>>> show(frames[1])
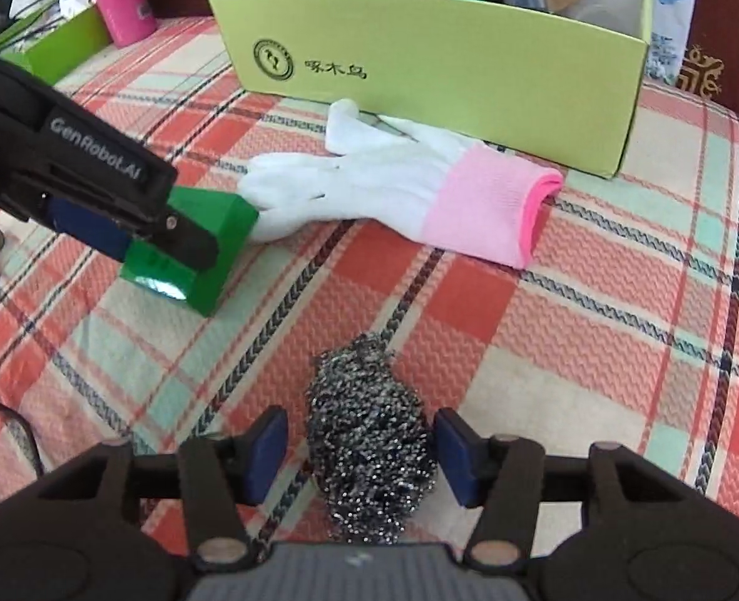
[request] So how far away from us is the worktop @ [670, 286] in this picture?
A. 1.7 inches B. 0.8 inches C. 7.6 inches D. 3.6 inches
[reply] C.
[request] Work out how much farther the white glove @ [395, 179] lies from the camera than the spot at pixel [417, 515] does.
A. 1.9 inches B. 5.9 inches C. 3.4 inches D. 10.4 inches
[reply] C.
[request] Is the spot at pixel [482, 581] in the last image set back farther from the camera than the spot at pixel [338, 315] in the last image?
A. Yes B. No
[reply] B.
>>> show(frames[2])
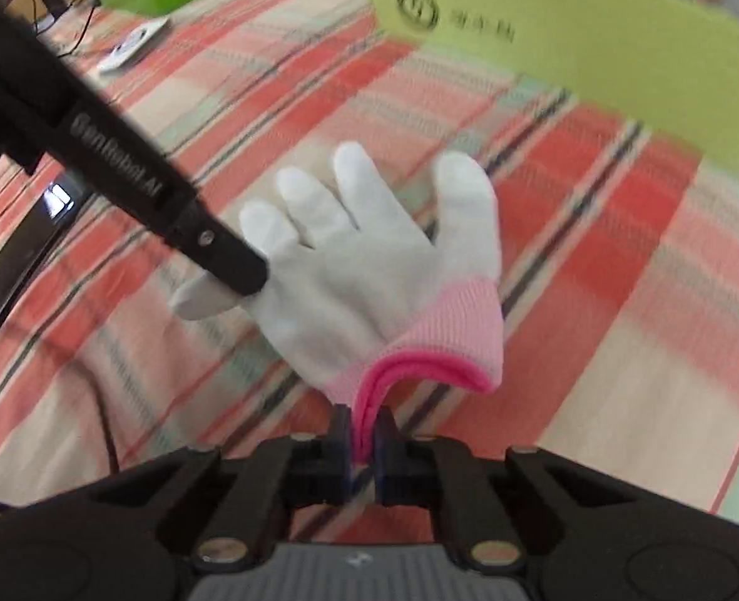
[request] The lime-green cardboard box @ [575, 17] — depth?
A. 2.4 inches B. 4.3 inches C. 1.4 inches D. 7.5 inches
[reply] D.
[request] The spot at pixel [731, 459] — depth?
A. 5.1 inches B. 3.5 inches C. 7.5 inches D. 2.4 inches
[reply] A.
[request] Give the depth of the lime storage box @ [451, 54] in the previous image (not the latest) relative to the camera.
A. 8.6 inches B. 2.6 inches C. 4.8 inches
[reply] A.
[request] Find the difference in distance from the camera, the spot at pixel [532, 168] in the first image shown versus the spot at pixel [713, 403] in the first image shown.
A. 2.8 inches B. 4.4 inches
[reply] A.
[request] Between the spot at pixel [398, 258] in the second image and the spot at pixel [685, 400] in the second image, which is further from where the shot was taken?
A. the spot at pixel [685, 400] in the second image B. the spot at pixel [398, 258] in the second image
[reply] B.
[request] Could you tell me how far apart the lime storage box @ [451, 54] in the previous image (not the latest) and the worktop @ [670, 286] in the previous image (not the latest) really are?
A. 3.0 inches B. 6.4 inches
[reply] B.
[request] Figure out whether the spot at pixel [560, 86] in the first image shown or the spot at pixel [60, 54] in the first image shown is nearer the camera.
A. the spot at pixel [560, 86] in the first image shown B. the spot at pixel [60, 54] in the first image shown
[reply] A.
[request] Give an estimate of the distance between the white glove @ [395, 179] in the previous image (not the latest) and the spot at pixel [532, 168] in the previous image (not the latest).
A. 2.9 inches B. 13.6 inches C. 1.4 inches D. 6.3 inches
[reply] A.
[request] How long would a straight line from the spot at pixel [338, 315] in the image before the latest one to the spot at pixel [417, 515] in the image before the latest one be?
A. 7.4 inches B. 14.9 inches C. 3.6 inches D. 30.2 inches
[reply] C.
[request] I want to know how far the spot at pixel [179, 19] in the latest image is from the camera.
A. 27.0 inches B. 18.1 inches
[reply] B.
